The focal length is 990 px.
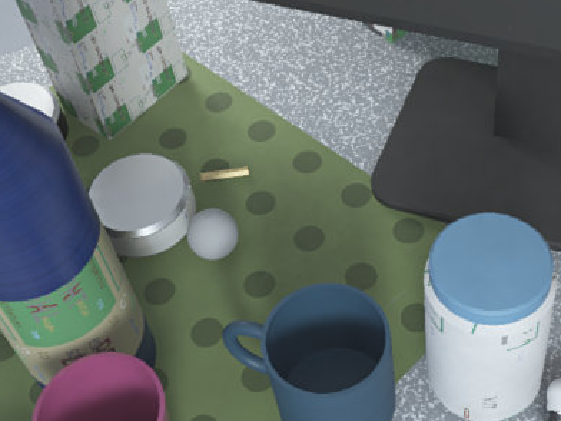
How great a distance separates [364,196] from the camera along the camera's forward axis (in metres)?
0.797

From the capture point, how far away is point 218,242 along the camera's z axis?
0.751 metres

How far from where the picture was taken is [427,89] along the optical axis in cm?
84.5

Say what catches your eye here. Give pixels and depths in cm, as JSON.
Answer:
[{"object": "bulb", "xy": [560, 405], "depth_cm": 65.0}]

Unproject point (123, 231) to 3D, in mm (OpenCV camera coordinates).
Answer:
(-120, 16, 764)

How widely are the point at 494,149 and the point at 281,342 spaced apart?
0.255 metres

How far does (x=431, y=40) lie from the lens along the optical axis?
35.20 inches

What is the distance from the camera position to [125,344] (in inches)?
26.56

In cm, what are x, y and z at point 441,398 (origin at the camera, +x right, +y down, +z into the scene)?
(10.9, 12.7, 67.2)

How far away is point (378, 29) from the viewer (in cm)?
89.9

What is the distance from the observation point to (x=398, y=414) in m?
0.683

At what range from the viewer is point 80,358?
0.621 m
